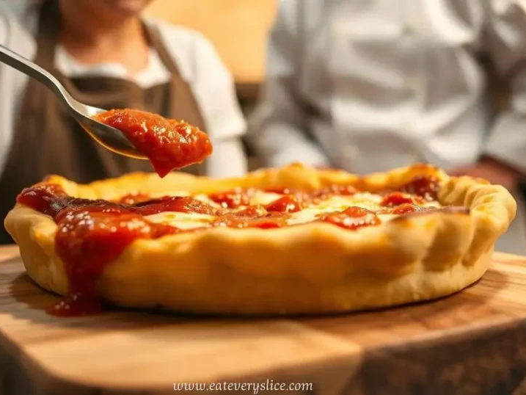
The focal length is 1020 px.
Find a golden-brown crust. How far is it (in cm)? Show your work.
Pixel: (287, 250)
Edges: (24, 258), (509, 224)
Apparent size = sqrt((509 - 24)^2 + (258 - 224)^2) = 486 px
Physical size ≈ 23.2 cm
Depth = focal length * physical size / apparent size = 1020 * 23.2 / 486 = 48.7 cm
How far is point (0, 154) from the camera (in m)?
0.802
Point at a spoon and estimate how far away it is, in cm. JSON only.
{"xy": [59, 89], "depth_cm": 57.6}
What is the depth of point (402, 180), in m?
0.698
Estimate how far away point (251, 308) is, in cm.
48.2
